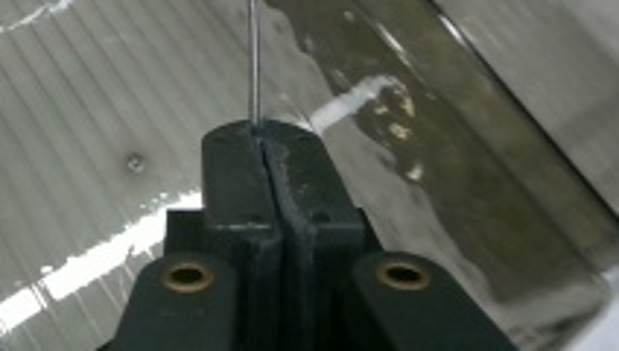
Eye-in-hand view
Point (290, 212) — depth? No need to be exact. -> Looking through the camera, point (290, 212) is about 9 cm away.
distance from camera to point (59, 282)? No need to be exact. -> Point (59, 282) sits 22 cm from the camera.
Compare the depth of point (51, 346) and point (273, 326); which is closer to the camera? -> Looking at point (51, 346) and point (273, 326), the camera sits closer to point (273, 326).
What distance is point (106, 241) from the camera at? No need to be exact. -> The photo places point (106, 241) at a depth of 23 cm.
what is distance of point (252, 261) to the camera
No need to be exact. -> Along the camera's viewing axis, point (252, 261) is 8 cm out.
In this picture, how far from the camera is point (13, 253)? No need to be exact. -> Point (13, 253) has a depth from the camera of 22 cm.
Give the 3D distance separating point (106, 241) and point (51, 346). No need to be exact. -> A straight line from point (106, 241) to point (51, 346) would be 4 cm long.
